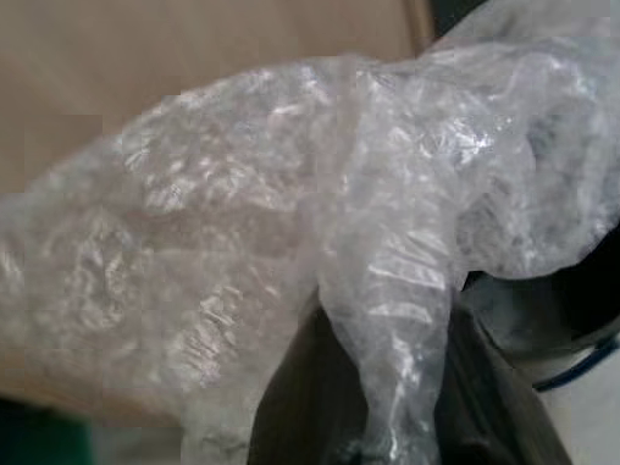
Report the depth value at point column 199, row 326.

I'd estimate 124 mm.

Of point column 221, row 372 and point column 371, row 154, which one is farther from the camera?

Point column 221, row 372 is further.

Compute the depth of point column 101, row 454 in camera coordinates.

Maybe 894 mm.

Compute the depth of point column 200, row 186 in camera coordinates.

Around 118 mm.

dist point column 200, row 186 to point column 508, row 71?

approx 75 mm

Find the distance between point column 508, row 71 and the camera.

Point column 508, row 71 sits about 111 mm away.

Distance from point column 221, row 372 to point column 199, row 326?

roughly 13 mm

